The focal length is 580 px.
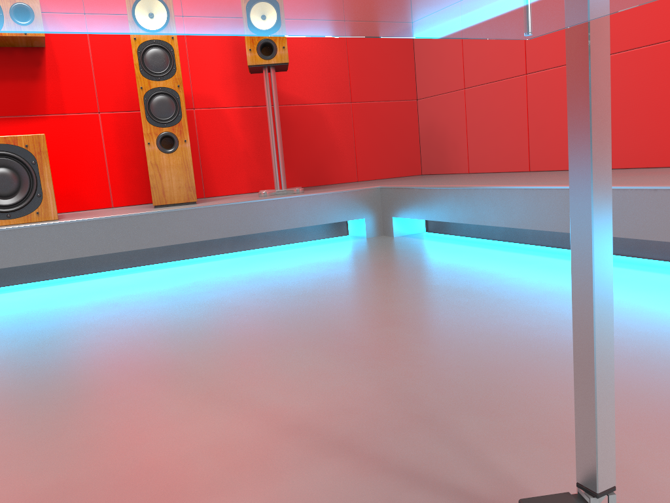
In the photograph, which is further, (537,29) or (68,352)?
(68,352)

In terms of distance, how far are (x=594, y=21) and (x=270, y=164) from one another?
122 inches

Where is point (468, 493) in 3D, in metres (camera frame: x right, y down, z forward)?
(0.16, 0.28, 0.68)

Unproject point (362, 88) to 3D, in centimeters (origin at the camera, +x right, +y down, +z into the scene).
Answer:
(17, -104, 370)

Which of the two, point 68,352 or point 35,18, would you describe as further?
point 68,352

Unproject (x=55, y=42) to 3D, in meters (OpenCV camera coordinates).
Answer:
(-1.41, -1.05, 2.92)

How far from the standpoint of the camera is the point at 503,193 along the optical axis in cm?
213

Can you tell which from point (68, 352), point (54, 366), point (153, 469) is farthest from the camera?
point (68, 352)

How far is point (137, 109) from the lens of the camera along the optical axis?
3.13 m

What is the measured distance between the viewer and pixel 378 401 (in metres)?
0.95

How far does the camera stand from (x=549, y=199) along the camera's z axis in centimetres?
194

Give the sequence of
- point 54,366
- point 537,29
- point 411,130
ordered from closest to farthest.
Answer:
point 537,29
point 54,366
point 411,130

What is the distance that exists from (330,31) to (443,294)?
1326 mm

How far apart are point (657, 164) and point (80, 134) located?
2748 millimetres

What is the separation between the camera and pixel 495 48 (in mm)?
3169

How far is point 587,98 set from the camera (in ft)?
1.56

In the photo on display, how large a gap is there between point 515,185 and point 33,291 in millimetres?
1854

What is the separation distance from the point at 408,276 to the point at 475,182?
837 millimetres

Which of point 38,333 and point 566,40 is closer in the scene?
point 566,40

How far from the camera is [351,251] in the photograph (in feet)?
8.29

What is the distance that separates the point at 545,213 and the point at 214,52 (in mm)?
2154

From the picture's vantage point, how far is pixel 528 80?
2.99 metres

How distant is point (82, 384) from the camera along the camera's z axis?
3.80 feet
